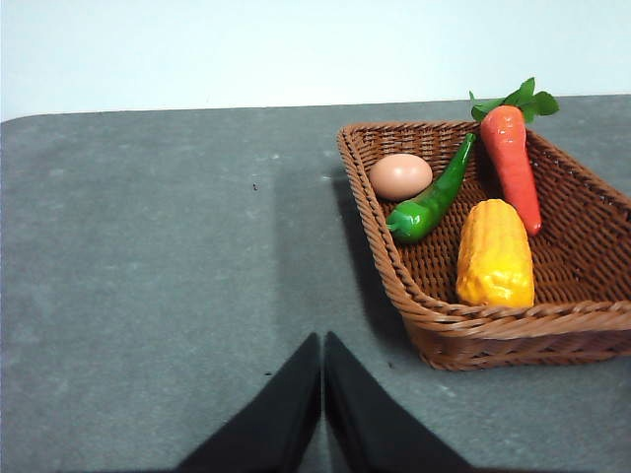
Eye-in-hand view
Looking at a transparency of this image from its reverse side, is the carrot at pixel (x=515, y=163) to the right or left? left
For a person facing the camera, which one is on their left, the peach-coloured egg at pixel (x=401, y=176) or the carrot at pixel (x=515, y=163)? the carrot
With only the camera's flash lighting them and equally reflective surfaces, which should I tell someone will look brighter, the carrot at pixel (x=515, y=163) or the yellow-orange corn at pixel (x=495, y=254)? the yellow-orange corn
If the yellow-orange corn at pixel (x=495, y=254) were pushed sideways toward the image's nearest edge, would it go right or left? right
A curtain is lowered over the photo from its top edge. Which of the peach-coloured egg at pixel (x=401, y=176) or the yellow-orange corn at pixel (x=495, y=254) gets covered first? the peach-coloured egg
If the yellow-orange corn at pixel (x=495, y=254) is ranked as less distant from the camera than the carrot at pixel (x=515, y=163), is that ranking wrong or correct? correct
